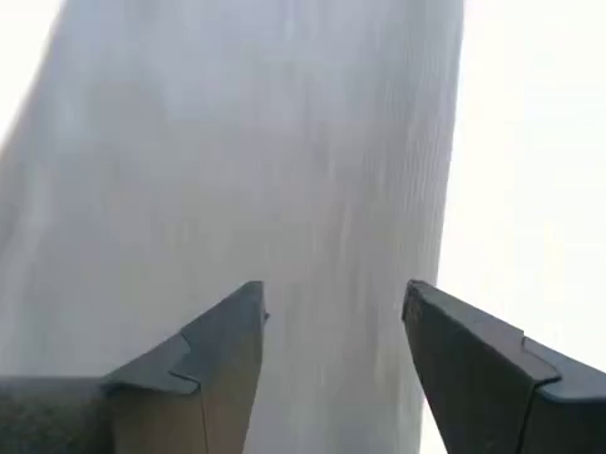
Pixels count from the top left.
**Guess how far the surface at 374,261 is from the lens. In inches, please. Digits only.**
6.5

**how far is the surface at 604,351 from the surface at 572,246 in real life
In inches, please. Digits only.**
1.6

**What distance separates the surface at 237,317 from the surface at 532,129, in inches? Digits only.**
6.1

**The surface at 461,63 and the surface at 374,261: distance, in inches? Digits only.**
3.7

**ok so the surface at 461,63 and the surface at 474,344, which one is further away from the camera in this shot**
surface at 461,63

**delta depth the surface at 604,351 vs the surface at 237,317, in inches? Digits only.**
3.1

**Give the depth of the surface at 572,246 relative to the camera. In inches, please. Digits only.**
6.6

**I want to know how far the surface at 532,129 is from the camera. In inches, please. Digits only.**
6.9

